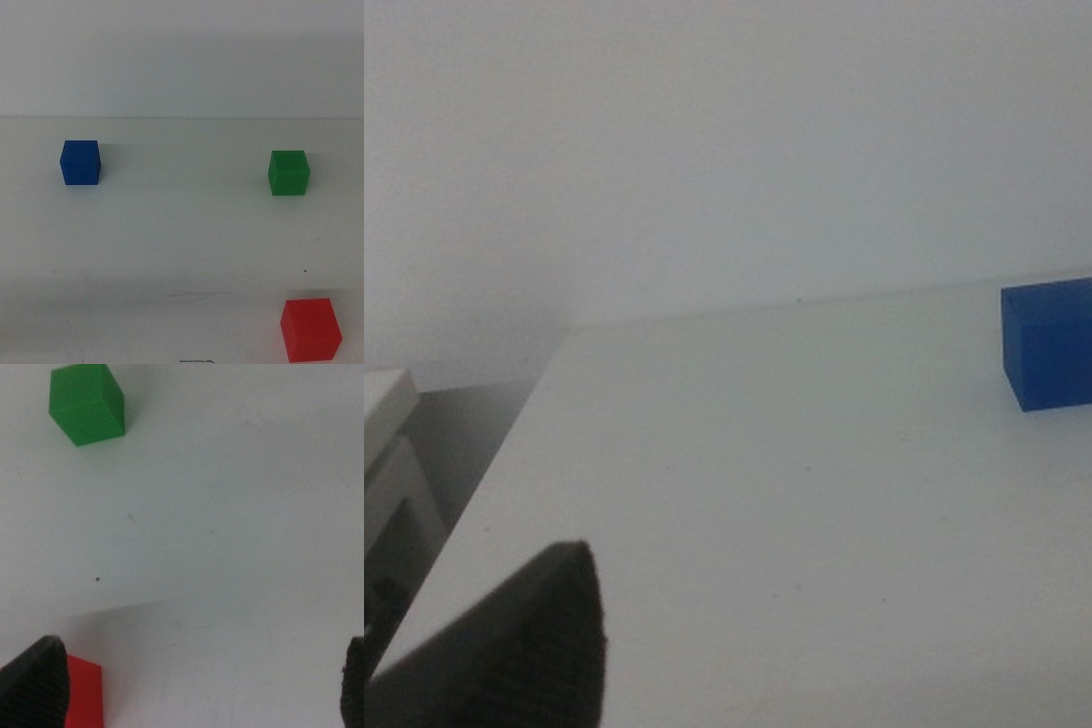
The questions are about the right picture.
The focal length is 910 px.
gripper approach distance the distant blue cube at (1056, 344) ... 33.6 centimeters.
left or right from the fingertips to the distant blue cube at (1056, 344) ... Right.
